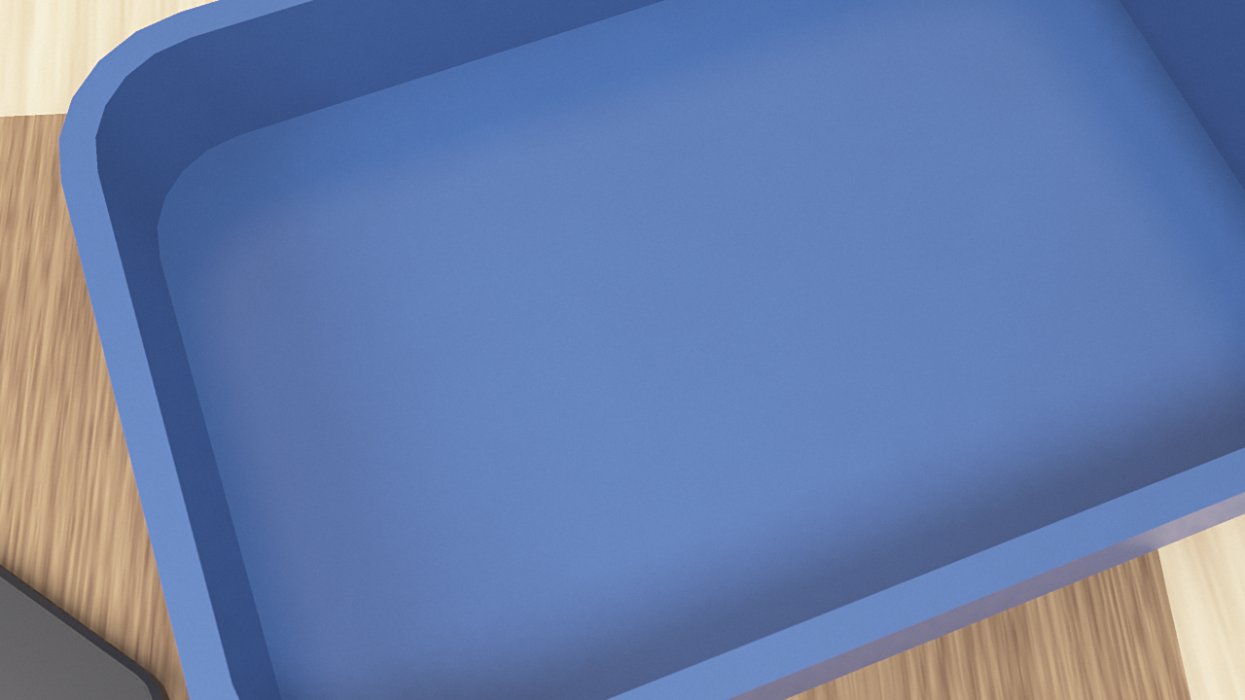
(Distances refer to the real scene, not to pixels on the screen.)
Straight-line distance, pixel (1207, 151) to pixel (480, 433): one hundred eighty-eight millimetres.
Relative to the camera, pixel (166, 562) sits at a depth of two hundred thirty-six millimetres.
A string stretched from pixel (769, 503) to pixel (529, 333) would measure sixty-seven millimetres.
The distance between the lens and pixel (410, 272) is three hundred three millimetres.
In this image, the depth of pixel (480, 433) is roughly two hundred eighty-seven millimetres.
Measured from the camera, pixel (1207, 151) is three hundred fifteen millimetres away.
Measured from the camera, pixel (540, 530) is two hundred seventy-nine millimetres away.
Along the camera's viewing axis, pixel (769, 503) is two hundred eighty-one millimetres out.
